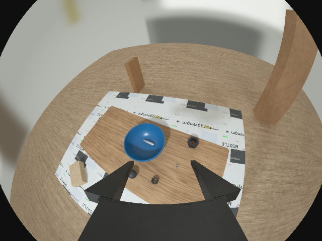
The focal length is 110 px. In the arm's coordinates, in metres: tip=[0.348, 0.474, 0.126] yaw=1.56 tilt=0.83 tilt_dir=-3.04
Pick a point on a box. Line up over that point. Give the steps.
Box: at (77, 174)
Spot straight below the gripper: (170, 178)
Gap right in the picture ≈ -0.325 m
Gap up in the picture ≈ -0.026 m (measured in the arm's xy plane; from this camera angle, the point appears above the landing spot)
Picture right, in the arm's axes = (cos(yaw), sin(yaw)) = (cos(1.56), sin(1.56)) = (0.011, 1.000)
Picture up, in the arm's axes = (-sin(yaw), cos(yaw)) = (-1.000, 0.011)
Move = gap right · picture right + gap up · picture up = -0.325 · (0.011, 1.000) + (-0.026) · (-1.000, 0.011) = (0.022, -0.325) m
New position = tip + move = (0.348, 0.474) + (0.022, -0.325) = (0.370, 0.149) m
Length of the move = √(0.022² + (-0.325)²) = 0.326 m
Already lined up (within 0.02 m)? 0.326 ≥ 0.02, so no
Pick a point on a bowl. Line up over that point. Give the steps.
Bowl: at (140, 146)
Spot straight below the gripper: (170, 178)
Gap right in the picture ≈ -0.093 m
Gap up in the picture ≈ 0.107 m
Picture right, in the arm's axes = (cos(yaw), sin(yaw)) = (cos(1.56), sin(1.56)) = (0.011, 1.000)
Picture up, in the arm's axes = (-sin(yaw), cos(yaw)) = (-1.000, 0.011)
Move = gap right · picture right + gap up · picture up = -0.093 · (0.011, 1.000) + 0.107 · (-1.000, 0.011) = (-0.108, -0.092) m
New position = tip + move = (0.348, 0.474) + (-0.108, -0.092) = (0.240, 0.382) m
Length of the move = √((-0.108)² + (-0.092)²) = 0.142 m
Already lined up (within 0.02 m)? 0.142 ≥ 0.02, so no
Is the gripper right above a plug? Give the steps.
Plug: at (149, 142)
Spot straight below the gripper: (170, 178)
Gap right in the picture ≈ -0.062 m
Gap up in the picture ≈ 0.113 m
Picture right, in the arm's axes = (cos(yaw), sin(yaw)) = (cos(1.56), sin(1.56)) = (0.011, 1.000)
Picture up, in the arm's axes = (-sin(yaw), cos(yaw)) = (-1.000, 0.011)
Move = gap right · picture right + gap up · picture up = -0.062 · (0.011, 1.000) + 0.113 · (-1.000, 0.011) = (-0.114, -0.061) m
New position = tip + move = (0.348, 0.474) + (-0.114, -0.061) = (0.234, 0.413) m
Length of the move = √((-0.114)² + (-0.061)²) = 0.129 m
Lined up (within 0.02 m)? 0.129 ≥ 0.02, so no
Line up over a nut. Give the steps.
Nut: at (152, 179)
Spot straight below the gripper: (170, 178)
Gap right in the picture ≈ -0.048 m
Gap up in the picture ≈ -0.005 m
Picture right, in the arm's axes = (cos(yaw), sin(yaw)) = (cos(1.56), sin(1.56)) = (0.011, 1.000)
Picture up, in the arm's axes = (-sin(yaw), cos(yaw)) = (-1.000, 0.011)
Move = gap right · picture right + gap up · picture up = -0.048 · (0.011, 1.000) + (-0.005) · (-1.000, 0.011) = (0.004, -0.048) m
New position = tip + move = (0.348, 0.474) + (0.004, -0.048) = (0.352, 0.426) m
Length of the move = √(0.004² + (-0.048)²) = 0.048 m
Already lined up (within 0.02 m)? 0.048 ≥ 0.02, so no
